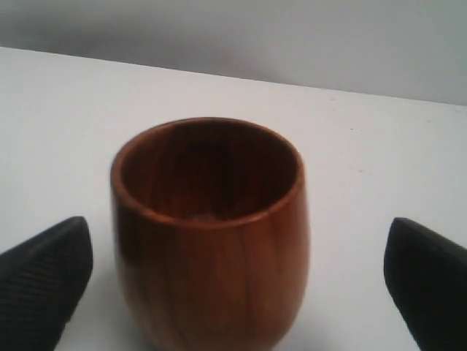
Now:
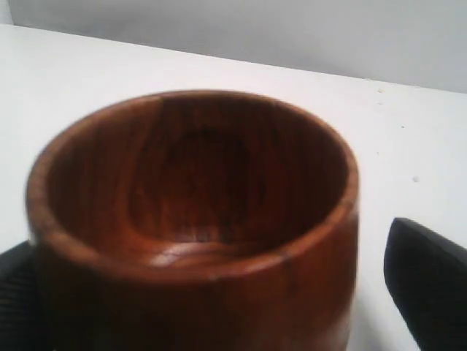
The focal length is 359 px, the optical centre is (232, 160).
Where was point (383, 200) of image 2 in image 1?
[341, 188]
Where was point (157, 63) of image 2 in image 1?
[144, 78]
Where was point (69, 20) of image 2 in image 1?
[53, 37]
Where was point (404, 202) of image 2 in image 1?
[357, 188]
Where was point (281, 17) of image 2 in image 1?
[252, 34]
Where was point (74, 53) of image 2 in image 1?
[65, 69]
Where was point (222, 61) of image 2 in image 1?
[202, 74]
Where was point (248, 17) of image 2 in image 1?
[223, 34]
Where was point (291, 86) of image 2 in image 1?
[264, 95]
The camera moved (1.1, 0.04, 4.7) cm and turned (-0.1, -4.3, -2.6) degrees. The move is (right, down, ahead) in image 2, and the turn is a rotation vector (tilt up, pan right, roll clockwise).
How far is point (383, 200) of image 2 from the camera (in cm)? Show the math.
Same point in image 1: (341, 188)
Lens distortion: small
Corrected for the turn = (341, 188) rotated by (0.1, 4.3, 2.6) degrees = (370, 194)
Shift in x = 370 − 383 = -13 px
Pixels from centre = 370 − 232 = 138 px
Depth = (focal length × move right − pixels from centre × move ahead) / shift = (359 × 1.1 − 138 × 4.7) / (-13) = (394.9 − 648.6) / (-13) = -253.7 / (-13) = 19.5 cm
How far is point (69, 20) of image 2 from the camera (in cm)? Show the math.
Same point in image 1: (53, 37)
Lens distortion: small
Corrected for the turn = (53, 37) rotated by (0.1, 4.3, 2.6) degrees = (91, 33)
Shift in x = 91 − 69 = 22 px
Pixels from centre = 91 − 232 = -141 px
Depth = (focal length × move right − pixels from centre × move ahead) / shift = (359 × 1.1 − (-141) × 4.7) / 22 = (394.9 − (-662.7)) / 22 = 1057.6 / 22 = 48.1 cm
